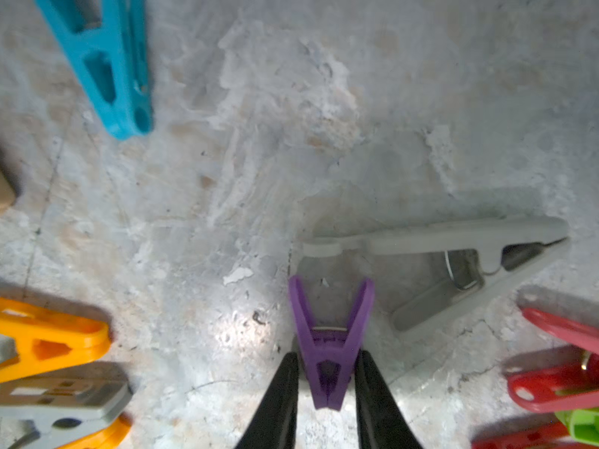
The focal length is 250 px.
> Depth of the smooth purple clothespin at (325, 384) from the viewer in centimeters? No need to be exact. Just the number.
9
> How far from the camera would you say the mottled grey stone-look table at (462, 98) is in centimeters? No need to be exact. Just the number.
8
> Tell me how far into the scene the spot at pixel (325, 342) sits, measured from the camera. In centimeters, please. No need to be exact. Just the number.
9
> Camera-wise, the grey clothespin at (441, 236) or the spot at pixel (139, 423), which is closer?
grey clothespin at (441, 236)
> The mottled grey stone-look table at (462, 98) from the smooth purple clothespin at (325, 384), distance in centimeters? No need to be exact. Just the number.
10
